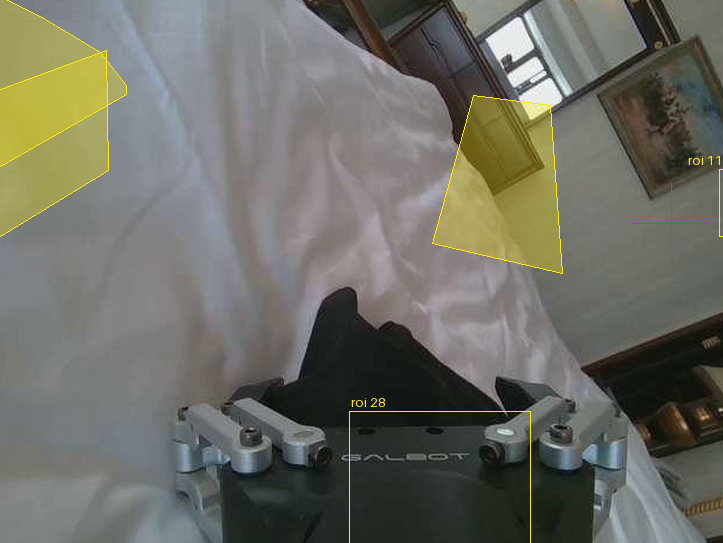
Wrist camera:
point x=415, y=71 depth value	2.776 m.
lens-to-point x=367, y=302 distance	0.302 m.
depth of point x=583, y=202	3.180 m.
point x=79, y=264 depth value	0.142 m.
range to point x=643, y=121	2.950 m.
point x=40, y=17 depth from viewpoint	0.155 m.
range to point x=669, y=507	1.003 m.
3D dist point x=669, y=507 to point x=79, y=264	1.267 m.
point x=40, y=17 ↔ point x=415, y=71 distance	2.877 m.
